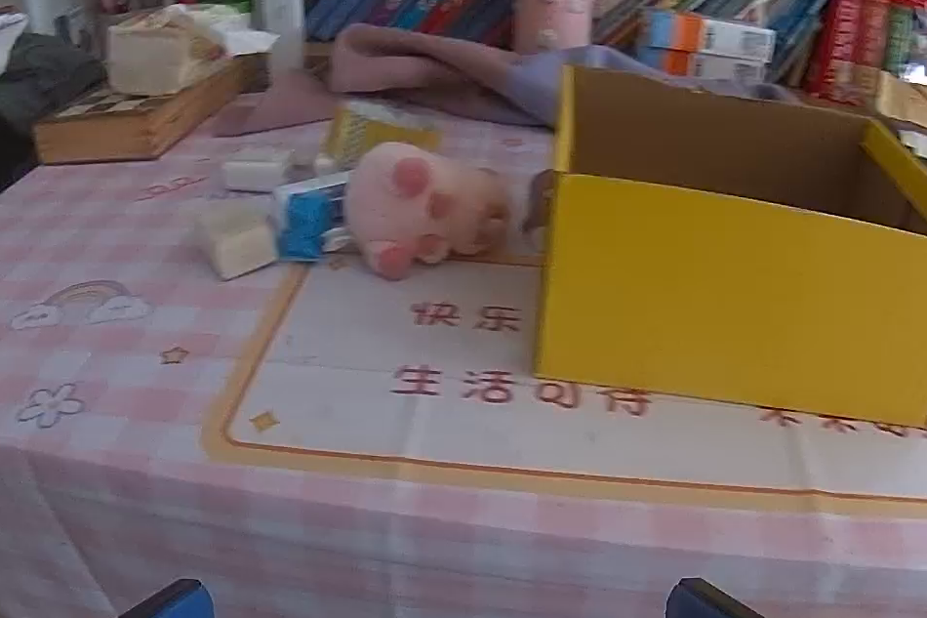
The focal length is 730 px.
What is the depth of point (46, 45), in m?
0.737
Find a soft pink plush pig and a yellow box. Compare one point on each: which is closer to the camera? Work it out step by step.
Soft pink plush pig: at (413, 205), depth ≈ 43.0 cm
Yellow box: at (739, 249), depth ≈ 31.2 cm
Depths: 31.2 < 43.0
Answer: yellow box
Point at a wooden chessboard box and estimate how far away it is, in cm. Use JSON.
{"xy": [109, 126], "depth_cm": 61.5}
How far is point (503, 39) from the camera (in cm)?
78.6
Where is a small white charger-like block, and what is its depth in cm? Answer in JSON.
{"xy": [234, 236], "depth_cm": 44.9}
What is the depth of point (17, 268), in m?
0.487
